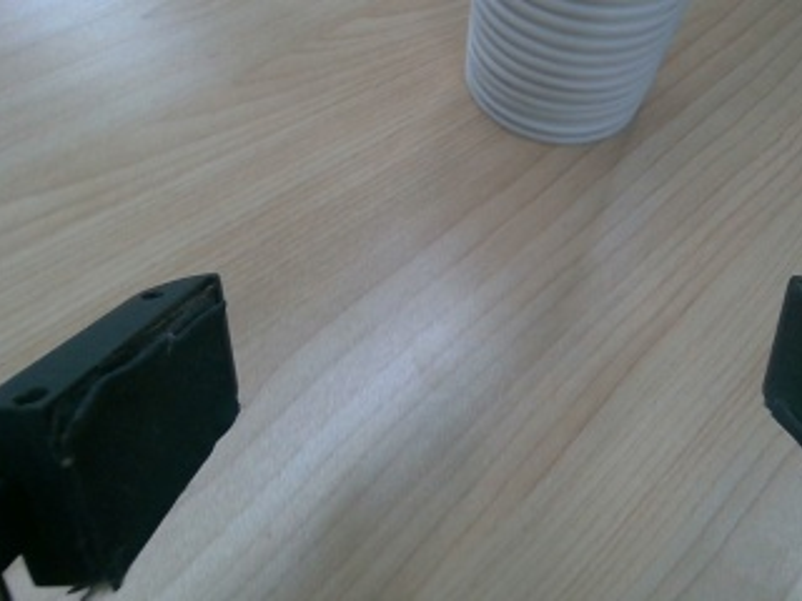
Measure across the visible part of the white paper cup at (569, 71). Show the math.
True span ≈ 6.7 cm
Edges: (467, 71), (655, 71)
Span in pixels = 655 − 467 = 188 px
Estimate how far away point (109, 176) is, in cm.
18.3
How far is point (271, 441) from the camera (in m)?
0.15
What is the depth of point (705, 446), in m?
0.16
